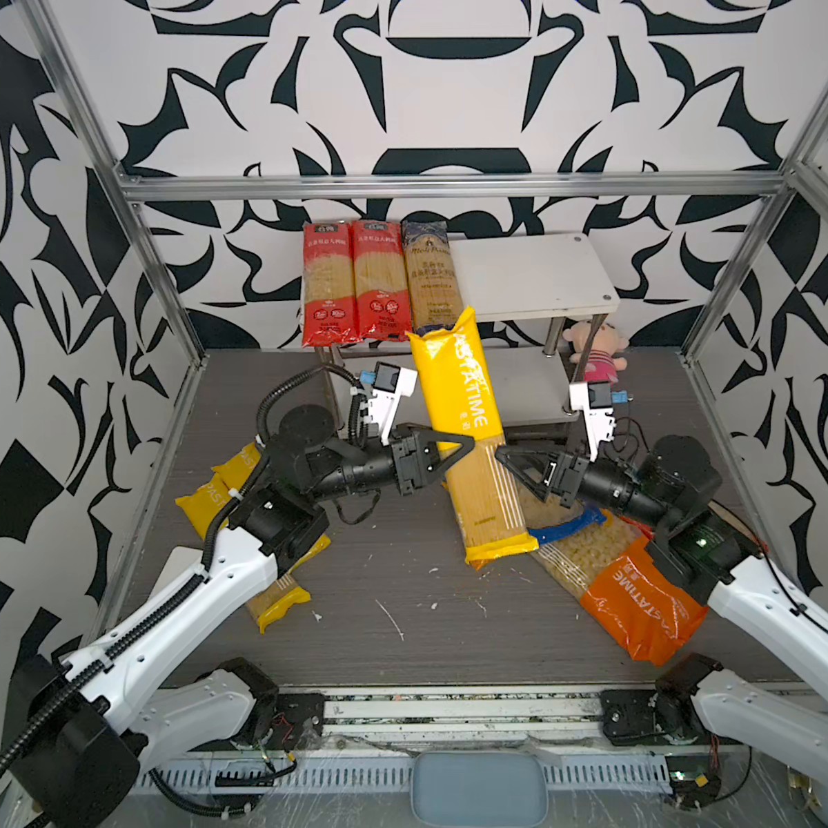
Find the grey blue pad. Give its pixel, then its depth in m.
(448, 786), 0.680 m
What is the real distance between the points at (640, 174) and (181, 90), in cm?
80.7
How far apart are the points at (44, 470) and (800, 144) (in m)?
1.350
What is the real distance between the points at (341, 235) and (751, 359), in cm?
86.2
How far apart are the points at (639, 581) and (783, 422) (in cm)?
42.9
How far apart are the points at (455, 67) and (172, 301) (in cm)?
74.5
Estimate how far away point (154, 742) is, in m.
0.474
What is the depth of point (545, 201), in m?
1.010
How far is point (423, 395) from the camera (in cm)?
61.6
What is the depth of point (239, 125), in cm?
88.6
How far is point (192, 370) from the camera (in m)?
1.282
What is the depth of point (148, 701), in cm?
51.9
